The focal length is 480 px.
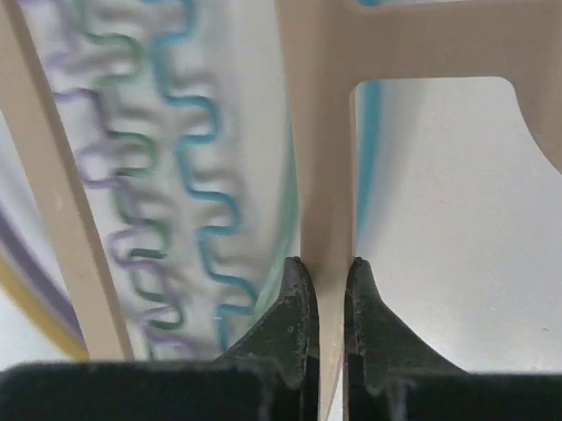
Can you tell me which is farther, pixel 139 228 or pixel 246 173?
pixel 139 228

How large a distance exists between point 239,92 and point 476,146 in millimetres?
110

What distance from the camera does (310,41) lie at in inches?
4.18

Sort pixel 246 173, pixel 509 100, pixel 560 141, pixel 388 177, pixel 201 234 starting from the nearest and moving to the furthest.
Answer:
pixel 560 141 → pixel 509 100 → pixel 388 177 → pixel 246 173 → pixel 201 234

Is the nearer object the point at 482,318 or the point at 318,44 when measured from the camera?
the point at 318,44

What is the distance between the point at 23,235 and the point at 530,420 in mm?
351

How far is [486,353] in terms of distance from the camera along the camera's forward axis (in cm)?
22.1

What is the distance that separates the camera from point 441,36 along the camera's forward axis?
0.098 meters

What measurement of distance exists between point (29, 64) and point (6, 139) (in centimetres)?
18.0

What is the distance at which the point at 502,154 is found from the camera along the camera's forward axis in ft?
0.613

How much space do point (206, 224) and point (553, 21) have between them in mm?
201

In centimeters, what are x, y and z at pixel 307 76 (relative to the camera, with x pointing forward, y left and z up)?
(11.0, -0.6, 3.1)

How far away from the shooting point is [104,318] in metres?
0.186

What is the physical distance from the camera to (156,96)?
24.7cm

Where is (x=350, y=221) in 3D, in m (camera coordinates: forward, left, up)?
(0.125, -0.019, -0.003)

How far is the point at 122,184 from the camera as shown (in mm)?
277

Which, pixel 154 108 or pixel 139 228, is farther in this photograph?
pixel 139 228

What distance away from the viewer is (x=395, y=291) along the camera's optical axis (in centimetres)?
23.0

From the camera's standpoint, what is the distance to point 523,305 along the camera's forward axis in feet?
0.673

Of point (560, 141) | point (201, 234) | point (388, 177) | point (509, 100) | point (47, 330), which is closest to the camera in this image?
point (560, 141)

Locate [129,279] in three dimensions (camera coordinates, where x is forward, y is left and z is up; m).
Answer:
(0.303, 0.091, -0.042)

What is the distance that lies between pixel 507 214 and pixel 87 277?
0.549 ft

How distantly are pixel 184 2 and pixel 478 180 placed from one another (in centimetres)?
15.3
